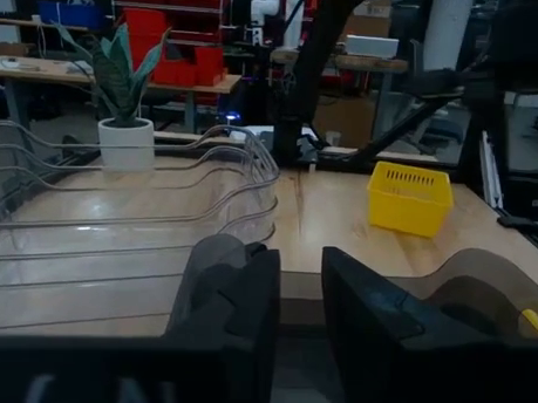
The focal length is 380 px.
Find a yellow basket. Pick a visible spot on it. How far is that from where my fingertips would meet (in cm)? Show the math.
Where the fingertips would meet: pixel (307, 267), depth ≈ 11.0 cm
Yellow basket: pixel (408, 182), depth ≈ 65.5 cm
Forward = object depth − fingertip depth = 65.5 − 11.0 = 54.5 cm
Right of the fingertips ≈ 22.5 cm
Down from the fingertips ≈ -5.2 cm
Straight-line distance = √(forward² + right² + down²) = √(54.5² + 22.5² + (-5.2)²) = 59.2 cm
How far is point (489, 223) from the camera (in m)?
0.609
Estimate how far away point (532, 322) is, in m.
0.209
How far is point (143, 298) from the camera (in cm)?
36.4
